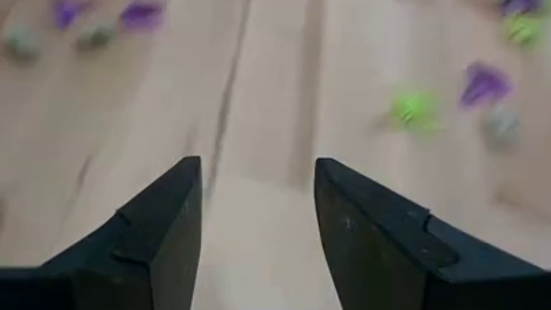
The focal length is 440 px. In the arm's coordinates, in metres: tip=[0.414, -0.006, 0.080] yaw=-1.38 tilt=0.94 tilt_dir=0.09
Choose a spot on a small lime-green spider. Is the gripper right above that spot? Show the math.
Small lime-green spider: pixel (414, 107)
Spot straight below the gripper: (217, 261)
Gap right in the image ≈ 0.102 m
Gap up in the image ≈ 0.079 m
Image right, in the arm's axes = (cos(yaw), sin(yaw)) = (cos(-1.38), sin(-1.38)) = (0.190, -0.982)
Image up, in the arm's axes = (-sin(yaw), cos(yaw)) = (0.982, 0.190)
Move = gap right × image right + gap up × image up = 0.102 × (0.190, -0.982) + 0.079 × (0.982, 0.190) = (0.097, -0.085) m
New position = tip + move = (0.414, -0.006) + (0.097, -0.085) = (0.511, -0.091) m
Length of the move = √(0.097² + (-0.085)²) = 0.129 m
Lined up (within 0.02 m)? 0.129 ≥ 0.02, so no
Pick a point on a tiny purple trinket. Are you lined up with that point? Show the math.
Tiny purple trinket: pixel (487, 88)
Spot straight below the gripper: (217, 261)
Gap right in the image ≈ 0.150 m
Gap up in the image ≈ 0.095 m
Image right, in the arm's axes = (cos(yaw), sin(yaw)) = (cos(-1.38), sin(-1.38)) = (0.190, -0.982)
Image up, in the arm's axes = (-sin(yaw), cos(yaw)) = (0.982, 0.190)
Move = gap right × image right + gap up × image up = 0.150 × (0.190, -0.982) + 0.095 × (0.982, 0.190) = (0.122, -0.129) m
New position = tip + move = (0.414, -0.006) + (0.122, -0.129) = (0.536, -0.135) m
Length of the move = √(0.122² + (-0.129)²) = 0.178 m
Lined up (within 0.02 m)? 0.178 ≥ 0.02, so no
